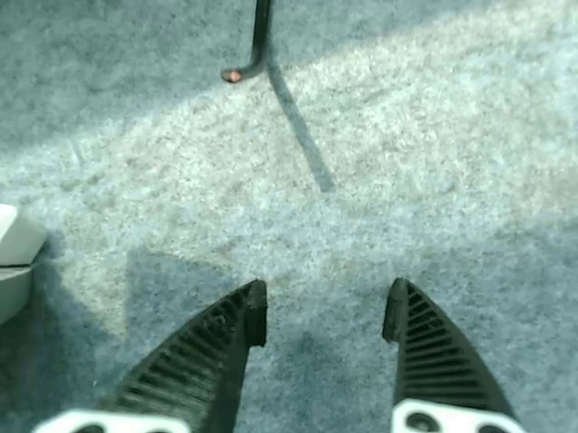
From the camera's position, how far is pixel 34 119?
0.16m

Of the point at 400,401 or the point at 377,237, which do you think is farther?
the point at 377,237

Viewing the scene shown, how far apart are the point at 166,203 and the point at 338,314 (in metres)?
0.07

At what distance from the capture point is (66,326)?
0.457ft

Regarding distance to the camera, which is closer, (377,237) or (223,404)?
(223,404)

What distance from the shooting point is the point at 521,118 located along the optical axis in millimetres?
141

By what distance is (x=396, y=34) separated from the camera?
0.15 meters

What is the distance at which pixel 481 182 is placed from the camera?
0.449 feet

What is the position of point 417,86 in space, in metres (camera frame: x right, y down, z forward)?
(0.043, -0.048, 0.148)

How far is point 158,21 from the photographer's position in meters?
0.17

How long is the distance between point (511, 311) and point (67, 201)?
157mm

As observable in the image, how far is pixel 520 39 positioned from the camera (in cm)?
14.8

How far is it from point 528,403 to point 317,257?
77 mm

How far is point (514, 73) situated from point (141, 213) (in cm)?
14.2

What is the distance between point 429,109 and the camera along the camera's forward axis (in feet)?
0.48

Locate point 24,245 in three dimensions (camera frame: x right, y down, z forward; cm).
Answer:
(-9.3, 1.0, 13.8)

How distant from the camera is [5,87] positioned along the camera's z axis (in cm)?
16.4

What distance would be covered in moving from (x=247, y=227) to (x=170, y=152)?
4.2 centimetres

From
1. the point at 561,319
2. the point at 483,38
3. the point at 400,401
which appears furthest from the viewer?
the point at 483,38

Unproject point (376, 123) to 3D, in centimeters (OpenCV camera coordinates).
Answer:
(2.7, -3.4, 14.6)

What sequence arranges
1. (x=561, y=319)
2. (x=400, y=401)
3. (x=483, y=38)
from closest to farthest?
(x=400, y=401) → (x=561, y=319) → (x=483, y=38)

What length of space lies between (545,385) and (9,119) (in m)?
0.21

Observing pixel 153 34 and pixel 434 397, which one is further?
pixel 153 34
